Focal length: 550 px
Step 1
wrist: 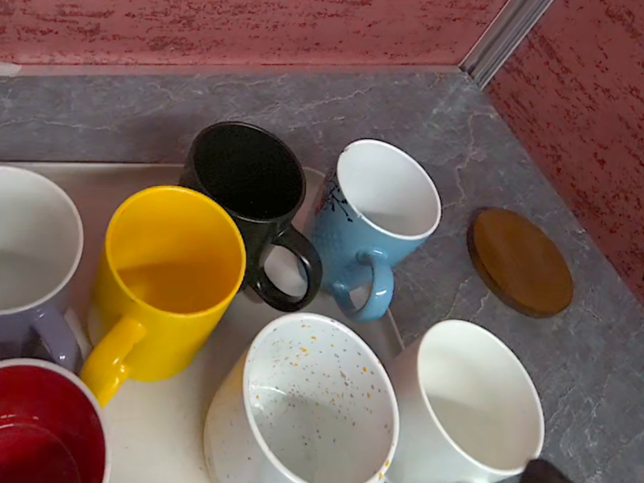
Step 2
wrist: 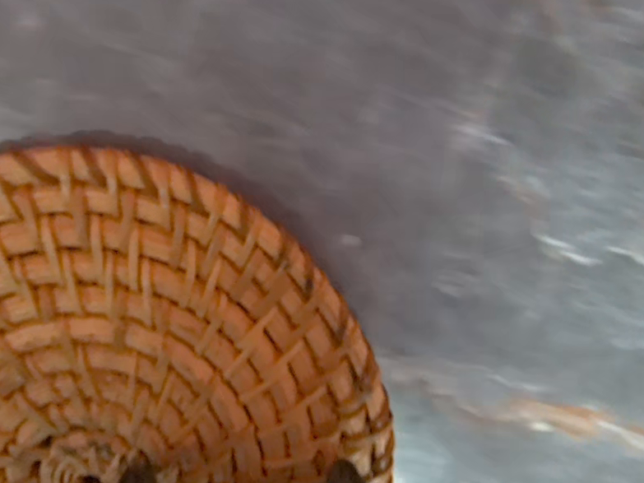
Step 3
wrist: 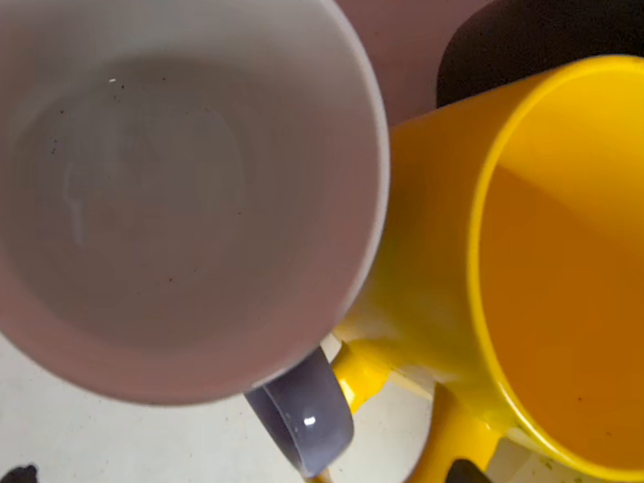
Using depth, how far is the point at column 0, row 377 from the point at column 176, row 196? 7.5 centimeters
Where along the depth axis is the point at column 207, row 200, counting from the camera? 18.7 centimeters
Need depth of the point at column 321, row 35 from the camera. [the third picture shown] 11.5 centimeters
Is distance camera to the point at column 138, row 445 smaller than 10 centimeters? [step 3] No
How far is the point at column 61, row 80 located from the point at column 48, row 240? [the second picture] 2.4 centimeters
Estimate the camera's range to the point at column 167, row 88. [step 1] 50.9 centimeters
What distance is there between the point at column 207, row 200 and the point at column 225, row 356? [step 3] 8.5 centimeters
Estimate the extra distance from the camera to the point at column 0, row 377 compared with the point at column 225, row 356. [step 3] 5.1 centimeters
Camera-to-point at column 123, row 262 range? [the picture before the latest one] 8.6 centimeters
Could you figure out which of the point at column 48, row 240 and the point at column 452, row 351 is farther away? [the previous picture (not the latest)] The point at column 452, row 351
